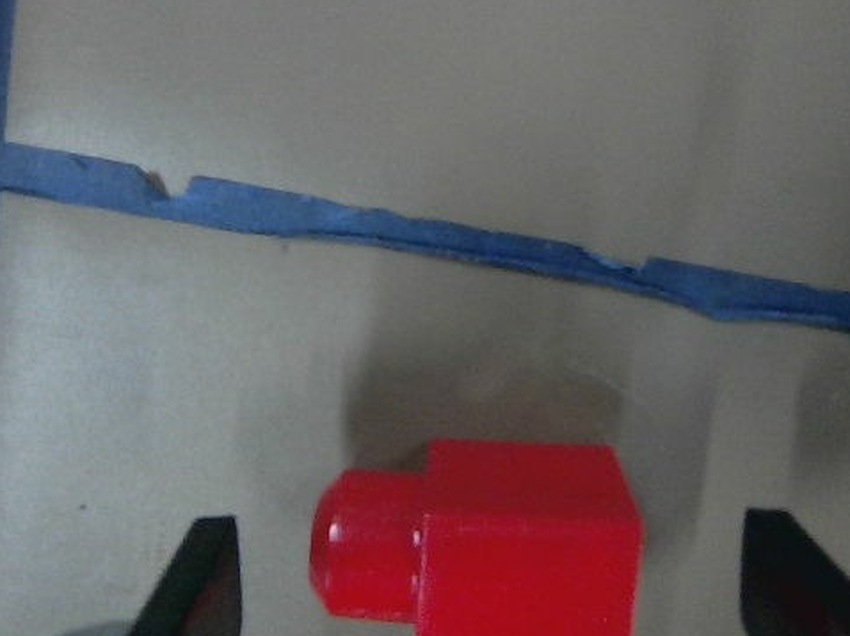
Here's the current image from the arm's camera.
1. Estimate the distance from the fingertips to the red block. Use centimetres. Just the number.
2.3
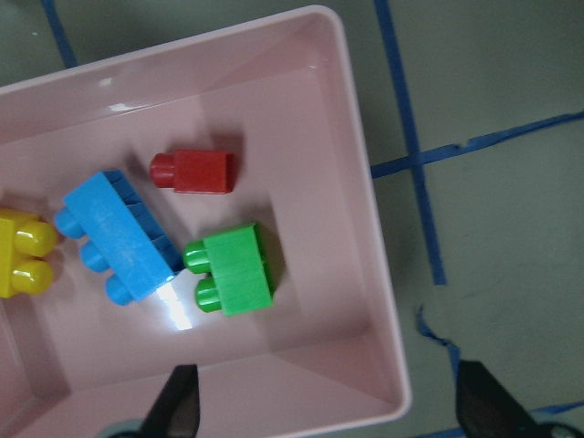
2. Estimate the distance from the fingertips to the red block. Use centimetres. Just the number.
19.6
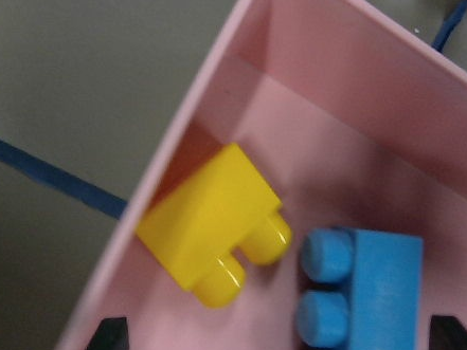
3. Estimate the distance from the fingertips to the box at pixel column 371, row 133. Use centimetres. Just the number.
16.4
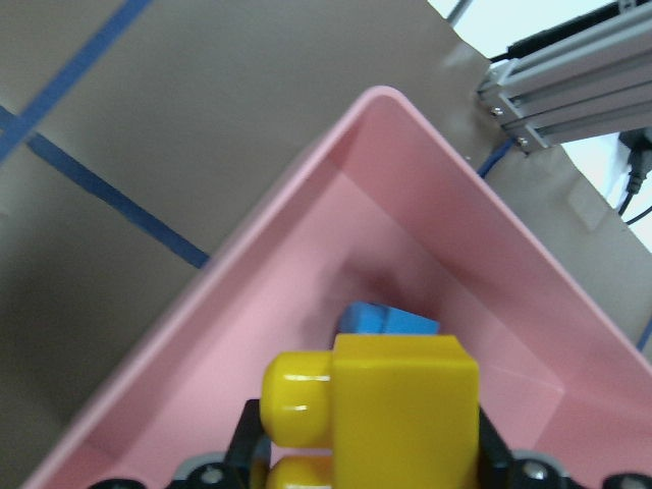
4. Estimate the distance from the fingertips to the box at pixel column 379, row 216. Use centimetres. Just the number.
17.0
